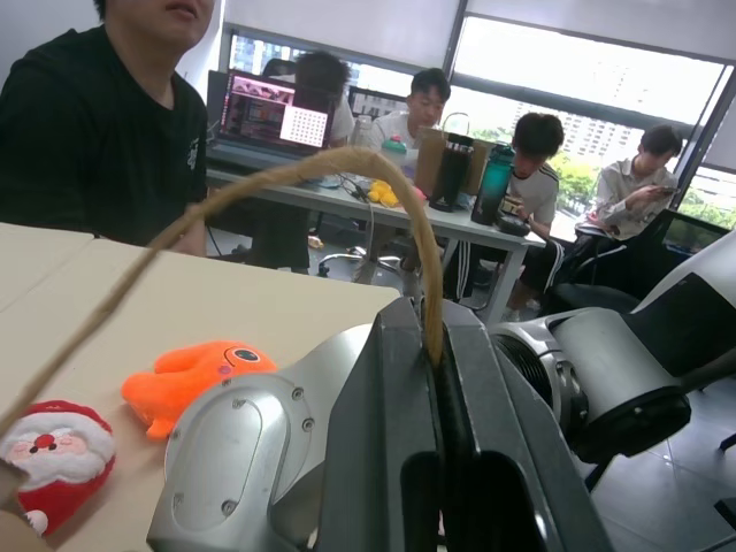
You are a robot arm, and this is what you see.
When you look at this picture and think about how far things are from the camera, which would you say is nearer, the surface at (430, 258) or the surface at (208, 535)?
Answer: The nearer one is the surface at (430, 258).
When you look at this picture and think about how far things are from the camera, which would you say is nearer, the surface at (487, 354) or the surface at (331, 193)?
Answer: The nearer one is the surface at (487, 354).
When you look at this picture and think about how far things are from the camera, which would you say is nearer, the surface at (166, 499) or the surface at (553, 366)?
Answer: The nearer one is the surface at (166, 499).
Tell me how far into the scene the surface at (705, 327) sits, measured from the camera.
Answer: Looks like 22.3 cm.
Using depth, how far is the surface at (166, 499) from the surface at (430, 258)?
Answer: Close to 13.1 cm.
